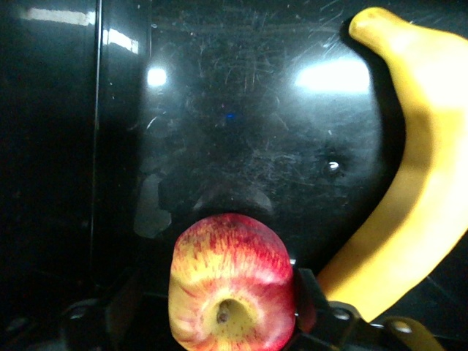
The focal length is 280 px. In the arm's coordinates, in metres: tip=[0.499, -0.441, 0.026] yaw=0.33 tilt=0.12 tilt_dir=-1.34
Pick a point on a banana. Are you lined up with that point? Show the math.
Banana: pixel (409, 205)
Going straight down, the gripper lands at: (218, 285)
Gap right in the image ≈ 0.103 m
Gap up in the image ≈ 0.048 m
Image right, in the arm's axes = (cos(yaw), sin(yaw)) = (cos(0.33), sin(0.33)) = (0.946, 0.324)
Image up, in the arm's axes = (-sin(yaw), cos(yaw)) = (-0.324, 0.946)
Move = gap right * image right + gap up * image up = 0.103 * (0.946, 0.324) + 0.048 * (-0.324, 0.946) = (0.082, 0.079) m
New position = tip + move = (0.499, -0.441) + (0.082, 0.079) = (0.581, -0.362) m
Distance to move = sqrt(0.082^2 + 0.079^2) = 0.114 m
Lined up (within 0.02 m)? 0.114 >= 0.02, so no
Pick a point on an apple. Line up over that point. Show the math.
Apple: pixel (232, 281)
Going straight down, the gripper lands at: (218, 285)
Gap right in the image ≈ 0.009 m
Gap up in the image ≈ 0.026 m
Image right, in the arm's axes = (cos(yaw), sin(yaw)) = (cos(0.33), sin(0.33)) = (0.946, 0.324)
Image up, in the arm's axes = (-sin(yaw), cos(yaw)) = (-0.324, 0.946)
Move = gap right * image right + gap up * image up = 0.009 * (0.946, 0.324) + 0.026 * (-0.324, 0.946) = (0.000, 0.028) m
New position = tip + move = (0.499, -0.441) + (0.000, 0.028) = (0.499, -0.413) m
Distance to move = sqrt(0.000^2 + 0.028^2) = 0.028 m
Already lined up (within 0.02 m)? 0.028 >= 0.02, so no
